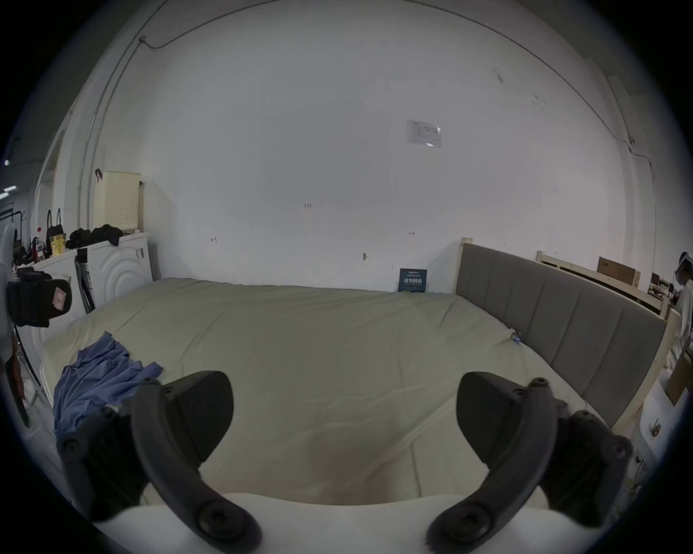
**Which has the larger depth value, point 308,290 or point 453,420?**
Point 308,290 is further away.

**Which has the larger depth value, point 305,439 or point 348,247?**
Point 348,247 is further away.

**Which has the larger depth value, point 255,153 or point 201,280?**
Point 201,280 is further away.

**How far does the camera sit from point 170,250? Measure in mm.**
The depth is 1174 mm.

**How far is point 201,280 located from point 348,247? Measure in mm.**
That's roughly 1072 mm.

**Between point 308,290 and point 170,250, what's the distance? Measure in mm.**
roughly 1172 mm

